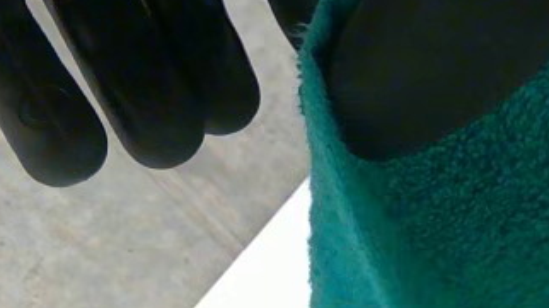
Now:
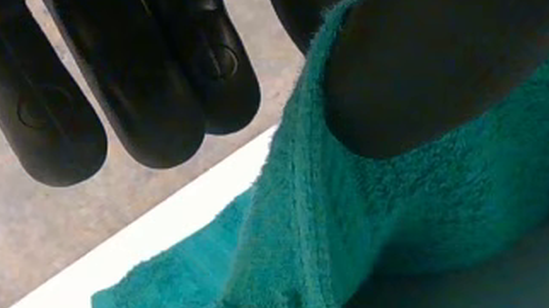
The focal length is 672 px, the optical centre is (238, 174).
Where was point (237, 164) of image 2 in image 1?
out of view
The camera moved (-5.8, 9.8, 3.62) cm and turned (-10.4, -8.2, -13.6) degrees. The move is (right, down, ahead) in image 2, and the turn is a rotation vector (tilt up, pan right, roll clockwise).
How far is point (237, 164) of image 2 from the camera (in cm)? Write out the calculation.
Same point in image 1: out of view, so can't triangulate
Depth ≈ 60.5 cm
